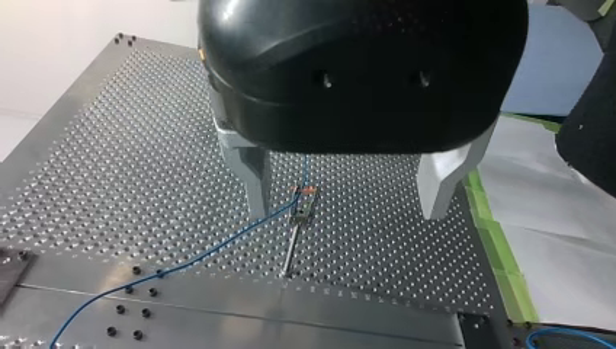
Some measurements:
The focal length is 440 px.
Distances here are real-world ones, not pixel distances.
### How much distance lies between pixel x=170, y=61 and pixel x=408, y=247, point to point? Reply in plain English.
My estimate is 687 millimetres.

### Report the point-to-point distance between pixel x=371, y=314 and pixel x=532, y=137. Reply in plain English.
Best guess: 738 millimetres.

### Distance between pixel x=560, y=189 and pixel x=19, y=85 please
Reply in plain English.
Close to 1845 millimetres.

